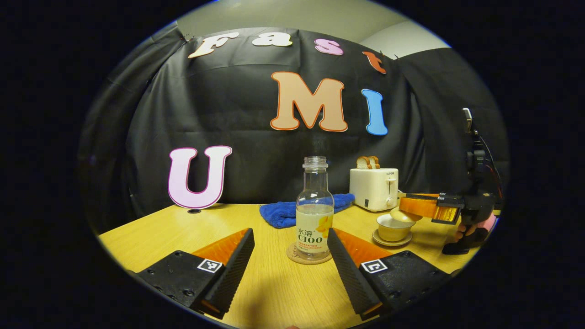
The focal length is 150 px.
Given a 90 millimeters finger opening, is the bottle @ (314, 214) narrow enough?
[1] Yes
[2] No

1

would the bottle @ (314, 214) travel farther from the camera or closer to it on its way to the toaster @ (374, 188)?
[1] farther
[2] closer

1

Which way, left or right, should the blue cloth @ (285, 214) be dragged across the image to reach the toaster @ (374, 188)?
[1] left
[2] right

2

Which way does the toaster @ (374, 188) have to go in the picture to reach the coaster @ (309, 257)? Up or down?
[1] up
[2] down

2

